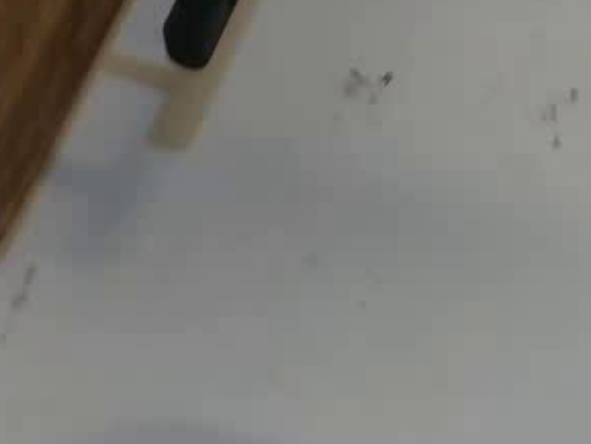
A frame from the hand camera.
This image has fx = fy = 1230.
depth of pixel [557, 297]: 17 in
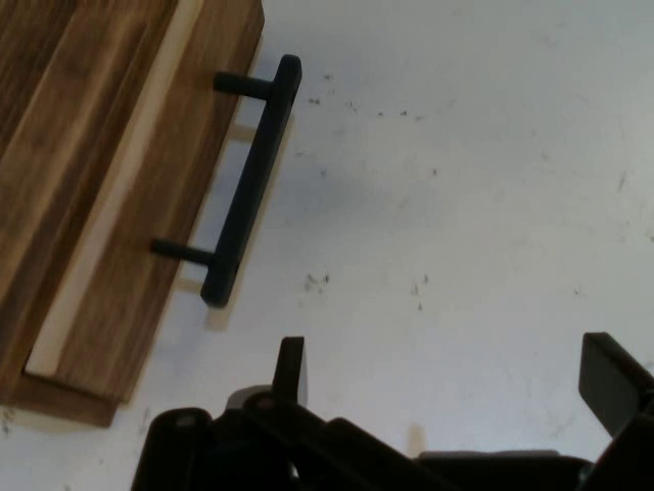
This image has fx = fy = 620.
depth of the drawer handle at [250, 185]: 16 in
